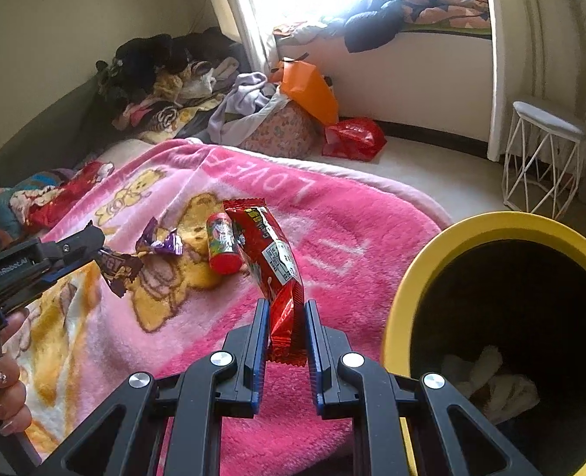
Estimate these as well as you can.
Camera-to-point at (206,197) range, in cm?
38.5 cm
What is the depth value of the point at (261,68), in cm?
152.5 cm
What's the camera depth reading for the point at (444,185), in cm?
104.7 cm
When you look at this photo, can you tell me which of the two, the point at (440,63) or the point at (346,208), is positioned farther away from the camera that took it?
the point at (440,63)
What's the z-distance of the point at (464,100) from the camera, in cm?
99.5 cm
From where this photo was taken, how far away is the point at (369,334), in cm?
19.9 cm
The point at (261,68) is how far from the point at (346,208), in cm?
167.5 cm
